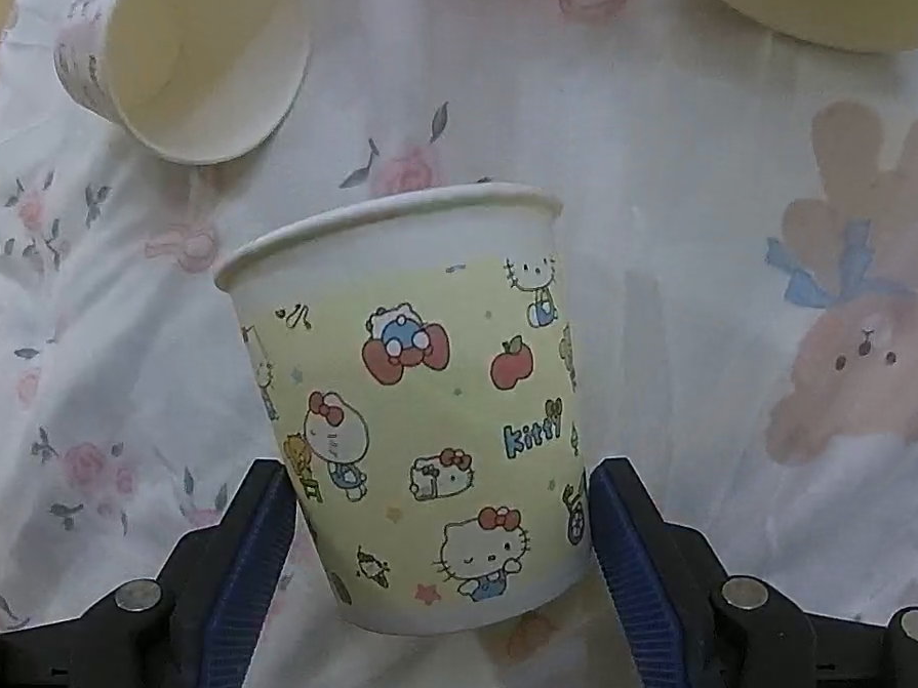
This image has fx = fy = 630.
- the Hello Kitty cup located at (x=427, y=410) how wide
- 5.3cm.
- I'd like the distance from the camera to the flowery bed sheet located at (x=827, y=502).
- 10.2cm.
